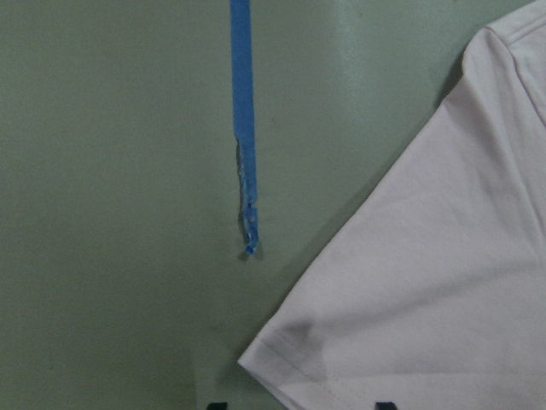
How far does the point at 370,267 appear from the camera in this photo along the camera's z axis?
190 mm

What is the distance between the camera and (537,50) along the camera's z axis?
22.8 centimetres

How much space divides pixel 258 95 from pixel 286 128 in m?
0.02

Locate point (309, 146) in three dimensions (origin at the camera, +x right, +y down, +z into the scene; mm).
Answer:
(18, -30, 194)

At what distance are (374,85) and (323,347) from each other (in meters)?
0.13

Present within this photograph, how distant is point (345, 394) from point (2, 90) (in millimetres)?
203

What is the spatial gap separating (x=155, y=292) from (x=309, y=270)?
6.9 centimetres

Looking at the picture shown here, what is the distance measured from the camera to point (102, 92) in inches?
7.11

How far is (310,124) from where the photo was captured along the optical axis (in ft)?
0.64

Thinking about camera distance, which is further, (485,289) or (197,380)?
(485,289)

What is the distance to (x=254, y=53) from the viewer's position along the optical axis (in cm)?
19.7

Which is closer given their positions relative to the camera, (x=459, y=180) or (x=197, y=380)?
(x=197, y=380)

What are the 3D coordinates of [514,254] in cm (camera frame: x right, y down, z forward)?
(12.5, 2.5, 20.4)

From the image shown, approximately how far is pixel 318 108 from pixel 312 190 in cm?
4.1

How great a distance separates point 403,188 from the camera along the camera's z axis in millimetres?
199

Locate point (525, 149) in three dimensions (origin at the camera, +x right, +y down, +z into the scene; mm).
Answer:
(137, -32, 216)

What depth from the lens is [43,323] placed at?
6.36 inches

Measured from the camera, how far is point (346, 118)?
200mm

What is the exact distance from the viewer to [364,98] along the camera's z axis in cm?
20.3

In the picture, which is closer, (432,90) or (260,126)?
(260,126)

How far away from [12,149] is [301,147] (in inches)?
5.04
